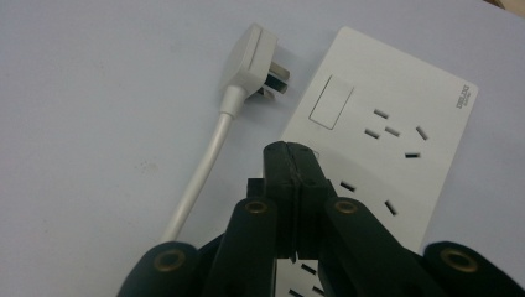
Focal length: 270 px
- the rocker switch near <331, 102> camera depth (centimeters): 14.5
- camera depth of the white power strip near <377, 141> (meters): 0.140
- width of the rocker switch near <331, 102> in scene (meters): 0.014
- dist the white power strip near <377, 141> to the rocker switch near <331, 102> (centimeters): 3.2
